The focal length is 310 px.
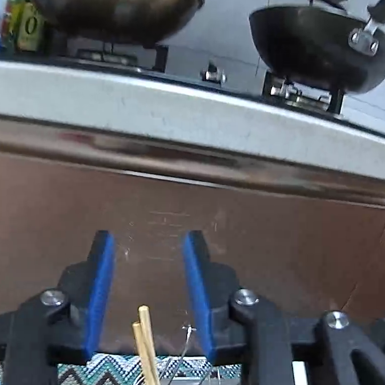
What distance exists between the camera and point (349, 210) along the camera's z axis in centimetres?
35.0

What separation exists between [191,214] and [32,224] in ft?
0.532

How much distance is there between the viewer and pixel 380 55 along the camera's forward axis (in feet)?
1.418

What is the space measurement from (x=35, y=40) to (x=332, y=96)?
0.688 metres

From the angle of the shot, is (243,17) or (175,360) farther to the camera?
(243,17)

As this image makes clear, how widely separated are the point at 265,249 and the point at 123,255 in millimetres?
158

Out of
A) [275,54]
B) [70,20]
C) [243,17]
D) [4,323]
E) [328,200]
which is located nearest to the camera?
[4,323]

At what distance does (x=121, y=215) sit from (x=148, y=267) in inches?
2.72

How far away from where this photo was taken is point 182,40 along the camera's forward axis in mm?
767

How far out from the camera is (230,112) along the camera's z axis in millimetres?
265

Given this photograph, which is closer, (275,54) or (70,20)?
(70,20)

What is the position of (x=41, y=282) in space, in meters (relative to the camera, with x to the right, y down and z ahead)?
(-0.168, 0.107, 0.311)

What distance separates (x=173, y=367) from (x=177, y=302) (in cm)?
10.7

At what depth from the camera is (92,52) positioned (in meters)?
0.490

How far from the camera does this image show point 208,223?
315mm

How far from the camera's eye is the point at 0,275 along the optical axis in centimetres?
29.9

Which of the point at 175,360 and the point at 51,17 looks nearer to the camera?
the point at 175,360

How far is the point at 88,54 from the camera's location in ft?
1.604

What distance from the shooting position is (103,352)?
37.1cm

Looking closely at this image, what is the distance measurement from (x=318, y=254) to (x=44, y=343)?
36.5cm

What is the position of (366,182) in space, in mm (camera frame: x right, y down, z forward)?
(216, -6, 339)

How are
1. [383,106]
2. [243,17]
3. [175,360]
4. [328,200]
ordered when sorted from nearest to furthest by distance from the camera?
[328,200], [175,360], [243,17], [383,106]

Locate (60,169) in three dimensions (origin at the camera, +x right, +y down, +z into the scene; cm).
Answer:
(-12.1, -1.9, 26.3)
